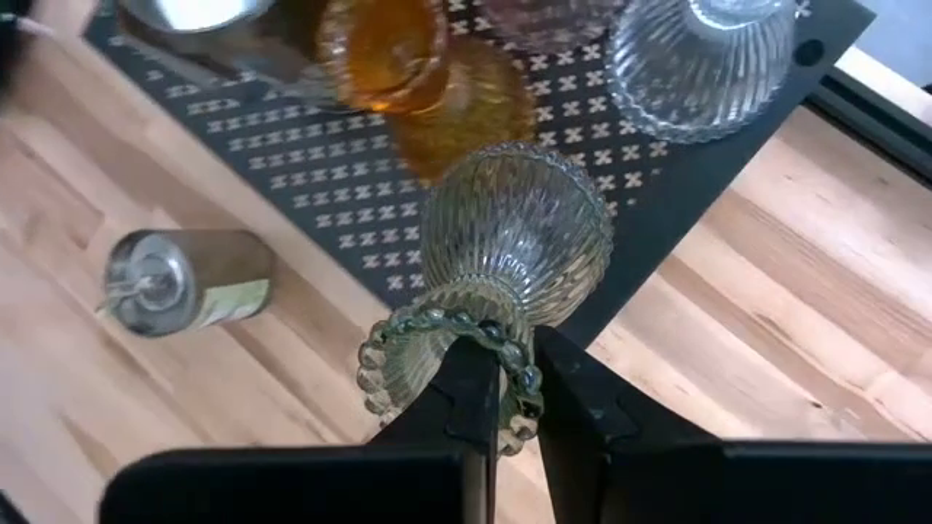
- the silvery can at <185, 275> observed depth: 12 inches
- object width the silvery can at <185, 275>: 3 inches
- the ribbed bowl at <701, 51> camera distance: 6 inches
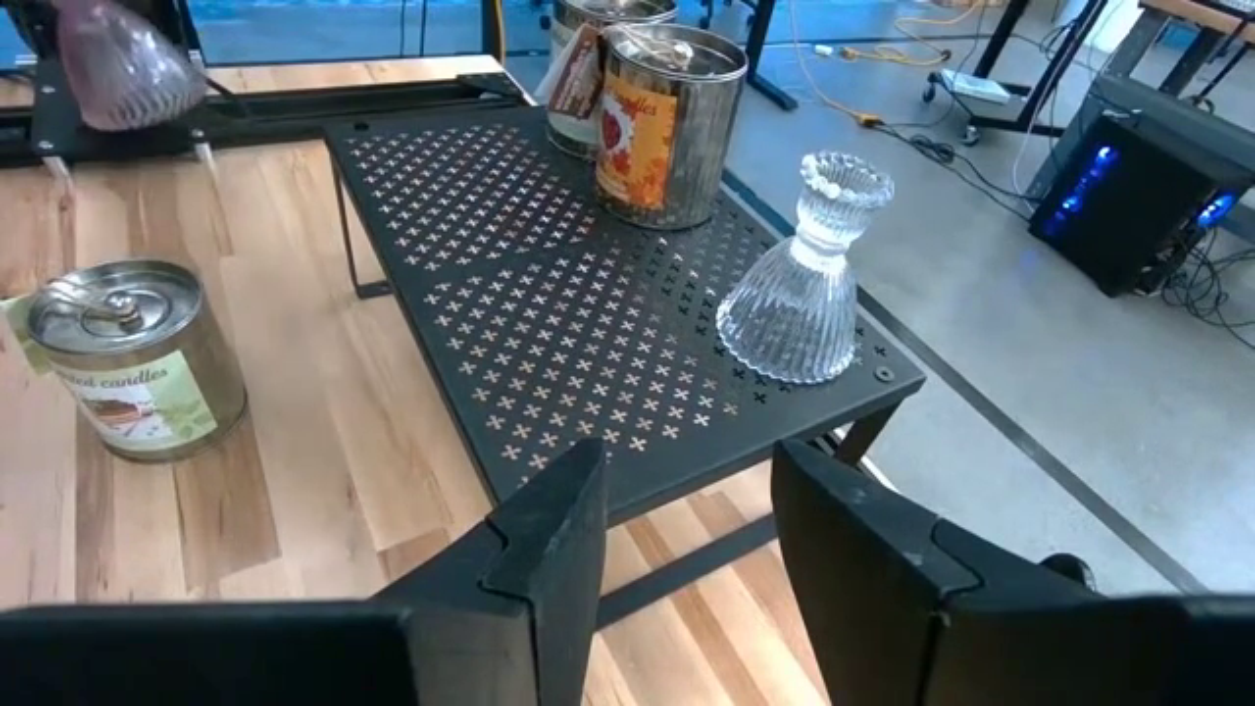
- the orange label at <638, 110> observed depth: 13 inches
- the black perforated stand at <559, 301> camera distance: 12 inches
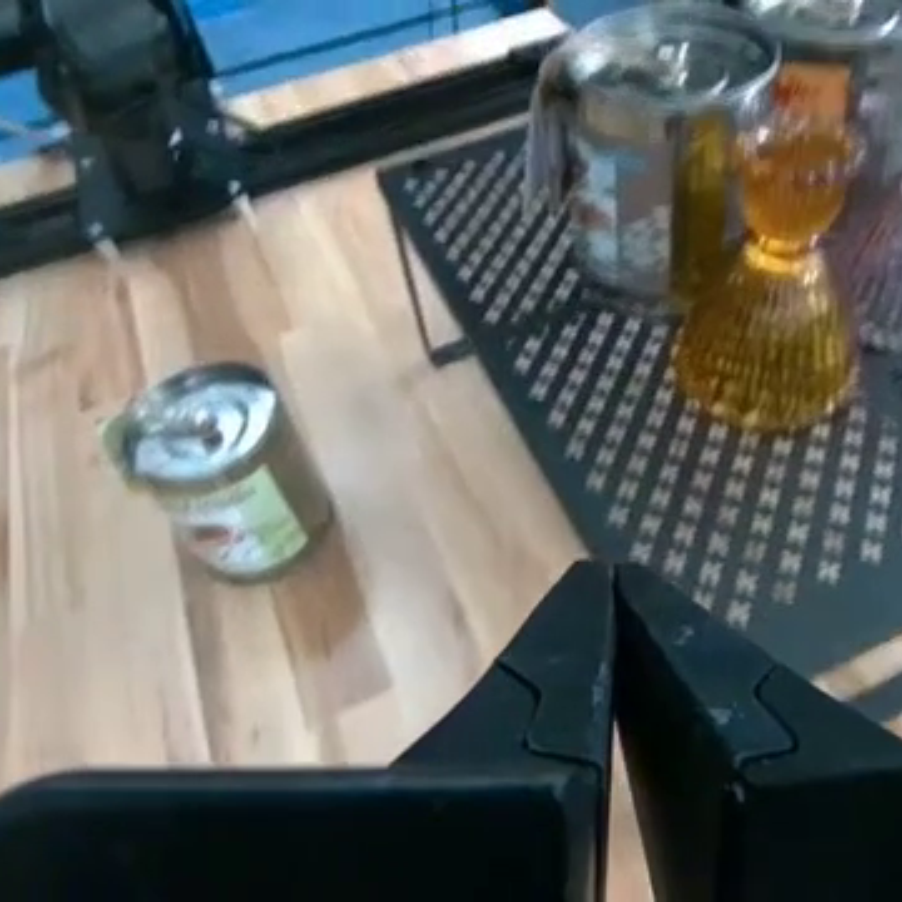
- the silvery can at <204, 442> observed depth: 15 inches
